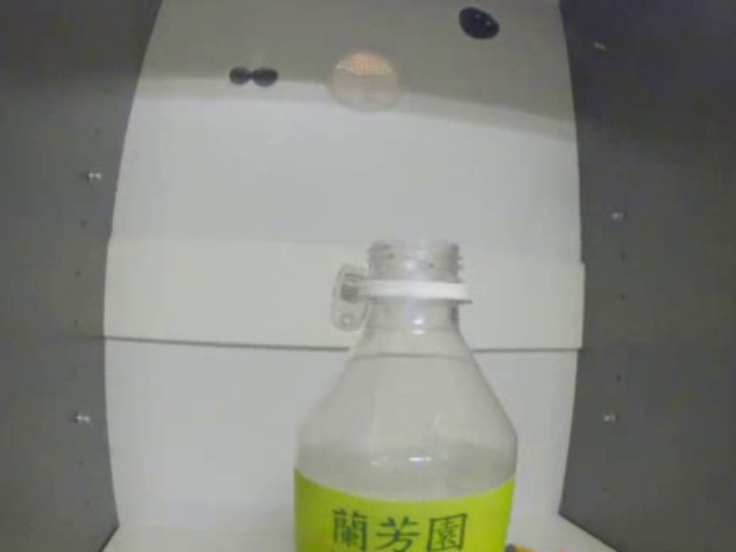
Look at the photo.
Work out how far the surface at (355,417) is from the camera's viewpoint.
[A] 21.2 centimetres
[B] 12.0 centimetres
B
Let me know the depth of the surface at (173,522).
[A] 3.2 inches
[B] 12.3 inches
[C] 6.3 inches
B
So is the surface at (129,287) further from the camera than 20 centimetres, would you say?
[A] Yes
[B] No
A
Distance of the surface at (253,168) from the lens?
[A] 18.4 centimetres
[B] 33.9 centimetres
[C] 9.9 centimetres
B
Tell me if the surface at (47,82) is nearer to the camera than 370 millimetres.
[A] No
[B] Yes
B
